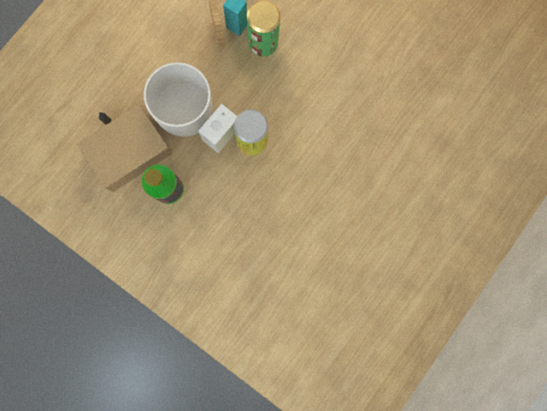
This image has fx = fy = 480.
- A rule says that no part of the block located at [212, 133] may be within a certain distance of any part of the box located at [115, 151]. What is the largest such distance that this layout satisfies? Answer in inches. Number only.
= 2.7
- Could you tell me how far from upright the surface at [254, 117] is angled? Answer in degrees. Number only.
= 90
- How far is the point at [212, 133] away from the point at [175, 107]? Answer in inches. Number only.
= 5.4
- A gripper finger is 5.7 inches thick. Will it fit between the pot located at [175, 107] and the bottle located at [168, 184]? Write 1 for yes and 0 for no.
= 0
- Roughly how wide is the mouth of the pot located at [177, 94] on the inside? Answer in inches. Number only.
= 4.9
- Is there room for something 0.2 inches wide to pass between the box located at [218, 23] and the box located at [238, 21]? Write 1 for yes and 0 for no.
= 1
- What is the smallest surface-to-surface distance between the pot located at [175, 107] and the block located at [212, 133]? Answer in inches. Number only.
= 0.4
